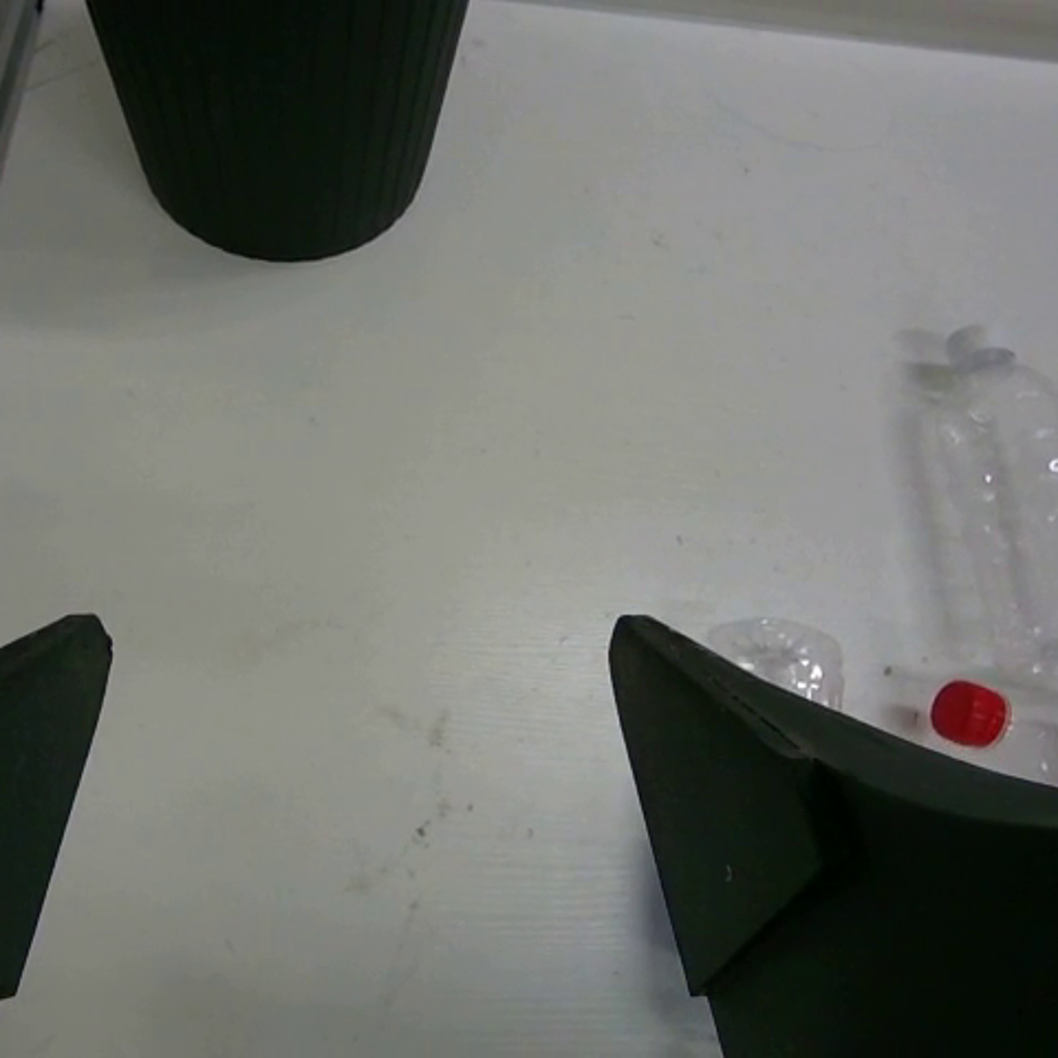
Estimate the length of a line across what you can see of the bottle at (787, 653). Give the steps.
True size ≈ 6.7 cm
Edge pixels: (719, 626), (844, 677)
Apparent size = sqrt((844 - 719)^2 + (677 - 626)^2) = 135 px
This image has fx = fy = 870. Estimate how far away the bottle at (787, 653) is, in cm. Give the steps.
Distance = focal length * true size / apparent size = 870 * 6.7 / 135 = 43.2 cm
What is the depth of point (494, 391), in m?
0.51
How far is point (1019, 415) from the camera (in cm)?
53.6
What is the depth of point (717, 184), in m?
0.58
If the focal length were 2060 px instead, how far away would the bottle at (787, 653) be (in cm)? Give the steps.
Distance = focal length * true size / apparent size = 2060 * 6.7 / 135 = 102.2 cm
